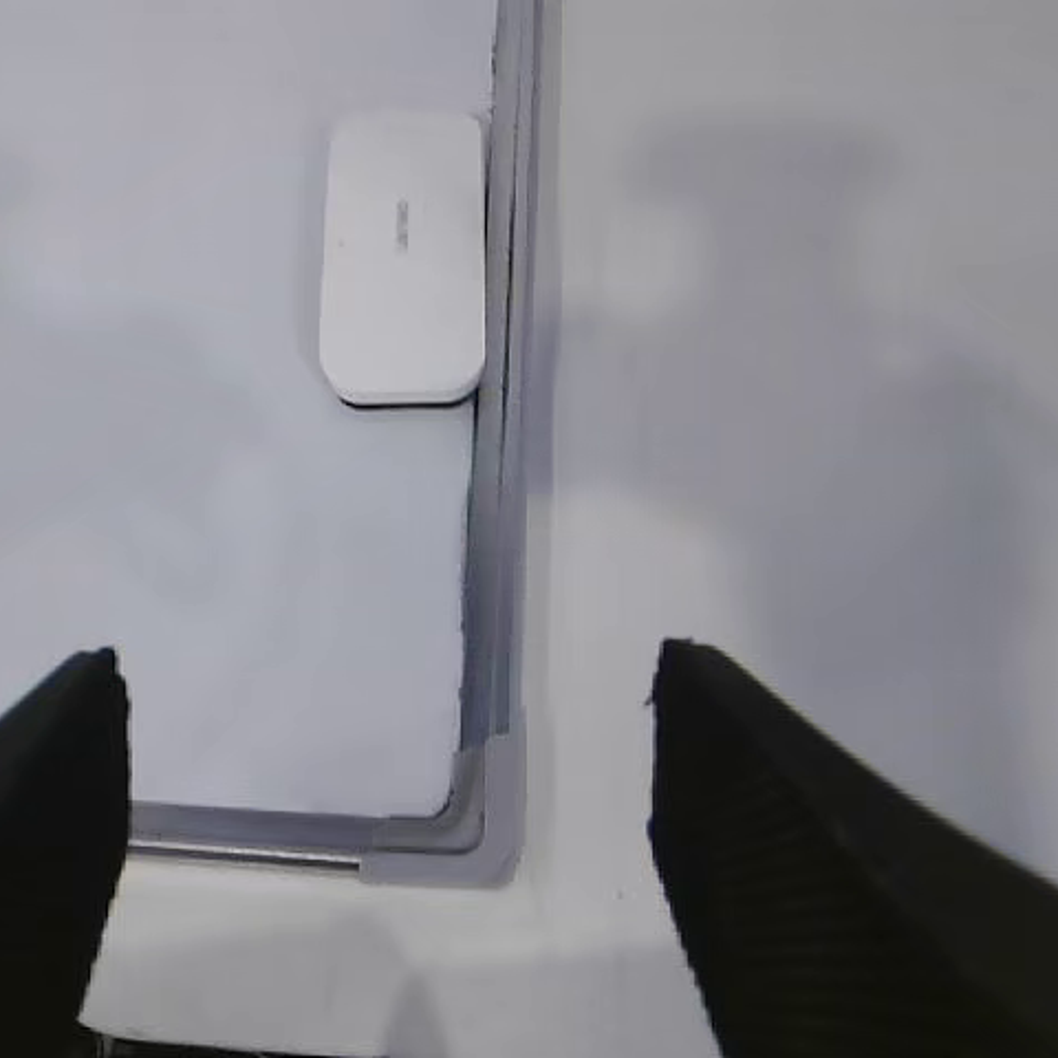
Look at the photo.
### I need the width of the white eraser. (Unit: cm) Leave out the unit.
5.9

